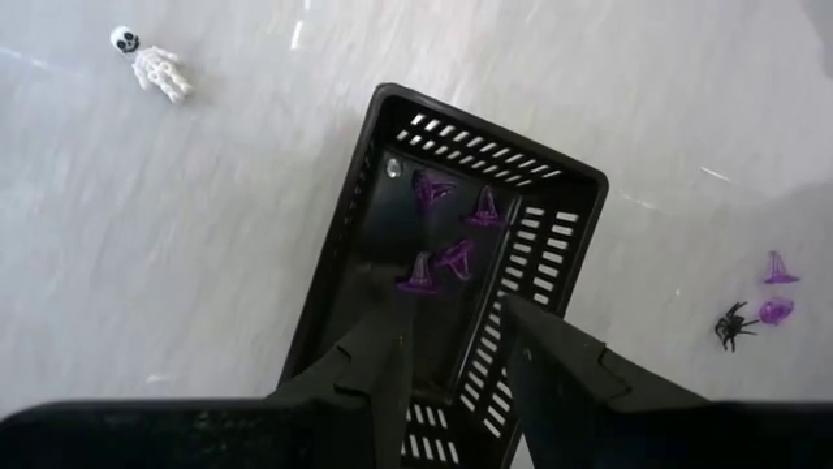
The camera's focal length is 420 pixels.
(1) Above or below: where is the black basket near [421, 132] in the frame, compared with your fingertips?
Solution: Above.
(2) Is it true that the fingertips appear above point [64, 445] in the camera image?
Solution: Yes.
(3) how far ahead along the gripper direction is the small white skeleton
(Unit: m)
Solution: ~0.098 metres.
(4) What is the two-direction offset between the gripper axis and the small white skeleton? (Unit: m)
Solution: 0.126 metres left; 0.064 metres up.
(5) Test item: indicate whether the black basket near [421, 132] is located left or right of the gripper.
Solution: Left.
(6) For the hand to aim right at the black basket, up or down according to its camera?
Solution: Up.
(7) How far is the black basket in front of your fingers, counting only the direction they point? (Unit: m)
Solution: ~0.100 metres.
